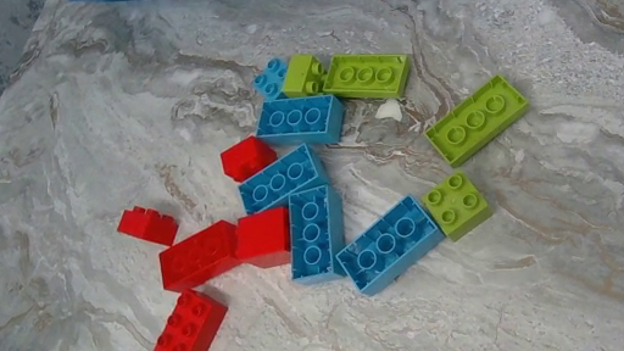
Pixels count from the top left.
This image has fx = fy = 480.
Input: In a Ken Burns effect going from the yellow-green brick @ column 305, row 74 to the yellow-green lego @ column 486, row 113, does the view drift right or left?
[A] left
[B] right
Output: B
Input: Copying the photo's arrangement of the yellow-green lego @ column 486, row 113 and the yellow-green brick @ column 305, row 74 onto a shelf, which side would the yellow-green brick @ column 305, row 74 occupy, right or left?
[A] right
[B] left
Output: B
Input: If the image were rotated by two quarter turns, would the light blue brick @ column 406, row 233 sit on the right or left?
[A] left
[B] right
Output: A
